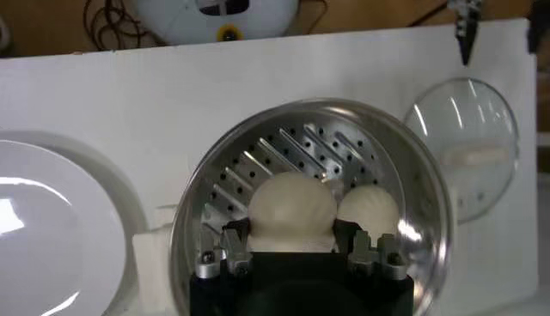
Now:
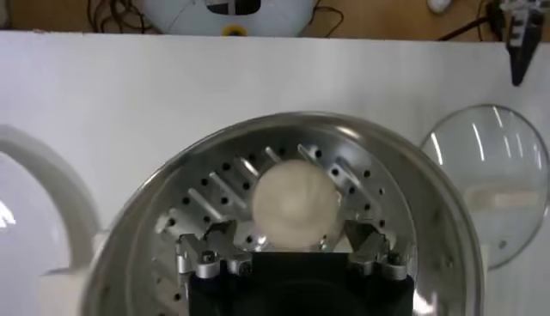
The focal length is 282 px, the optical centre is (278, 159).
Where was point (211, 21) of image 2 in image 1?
[205, 23]
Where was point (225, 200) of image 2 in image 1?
[253, 174]
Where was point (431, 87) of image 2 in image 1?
[410, 67]
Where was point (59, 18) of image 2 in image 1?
[58, 32]
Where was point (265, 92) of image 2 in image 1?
[269, 86]
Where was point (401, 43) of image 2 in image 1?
[381, 32]
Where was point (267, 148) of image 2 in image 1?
[281, 130]
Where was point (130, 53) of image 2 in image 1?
[153, 64]
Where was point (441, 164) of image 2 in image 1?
[424, 132]
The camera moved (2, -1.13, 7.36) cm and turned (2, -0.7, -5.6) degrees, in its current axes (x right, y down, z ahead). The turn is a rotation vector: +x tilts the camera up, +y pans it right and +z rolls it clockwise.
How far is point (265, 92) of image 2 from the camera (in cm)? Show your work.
Same point in image 1: (269, 86)
Lens distortion: small
With the camera's turn undone = (269, 86) rotated by (-2, 0.7, 5.6) degrees = (279, 96)
Disparity in x = 279 - 265 = 14 px
Pixels from centre = 279 - 278 = 1 px
Depth = (focal length × move right - pixels from centre × move ahead) / disparity = (282 × 2 - 1 × 7.36) / 14 = (564 - 7.36) / 14 = 556.64 / 14 = 39.8 cm
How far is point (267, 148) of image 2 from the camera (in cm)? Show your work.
Same point in image 1: (281, 130)
Lens distortion: small
With the camera's turn undone = (281, 130) rotated by (-2, 0.7, 5.6) degrees = (287, 140)
Disparity in x = 287 - 267 = 20 px
Pixels from centre = 287 - 278 = 9 px
Depth = (focal length × move right - pixels from centre × move ahead) / disparity = (282 × 2 - 9 × 7.36) / 20 = (564 - 66.24) / 20 = 497.76 / 20 = 24.9 cm
